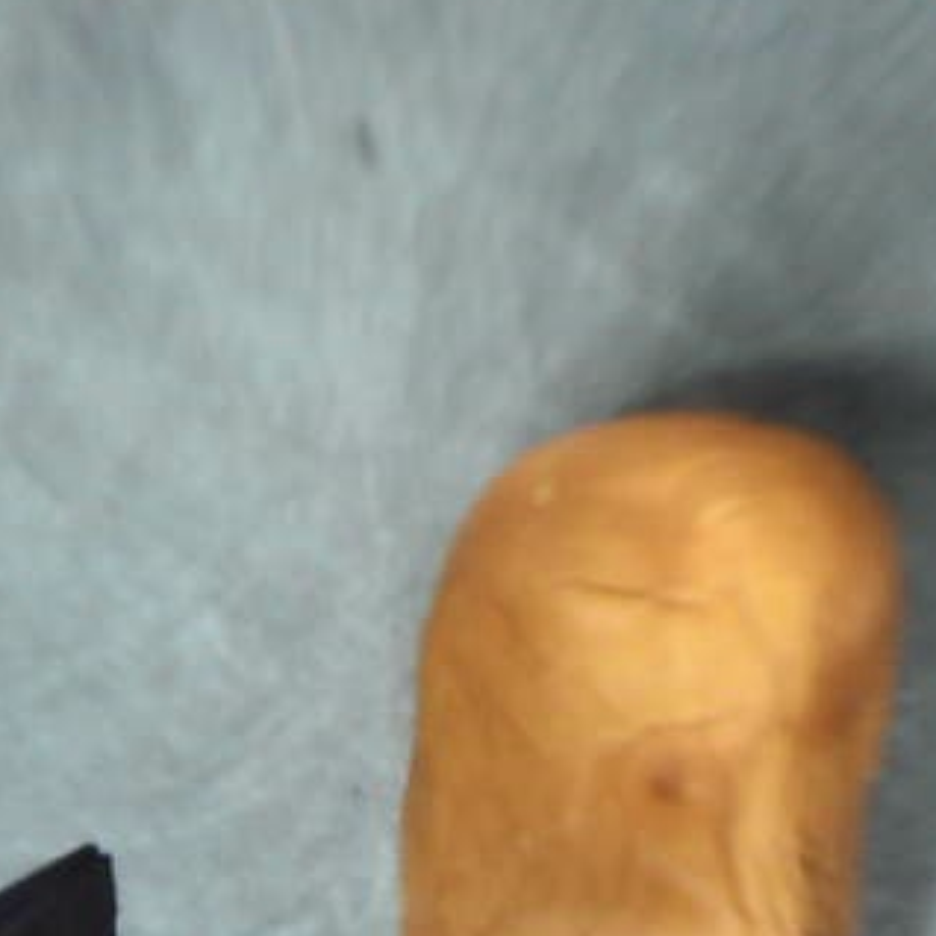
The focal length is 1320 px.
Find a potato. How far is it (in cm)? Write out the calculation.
Position in the image: (657, 657)
Edges: (406, 792), (859, 850)
Apparent size = √((859 - 406)² + (850 - 792)²) = 457 px
True size ≈ 4.6 cm
Depth = focal length · true size / apparent size = 1320 · 4.6 / 457 = 13.3 cm
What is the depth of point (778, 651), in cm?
11.9
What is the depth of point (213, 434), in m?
0.175
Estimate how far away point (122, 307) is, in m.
0.174
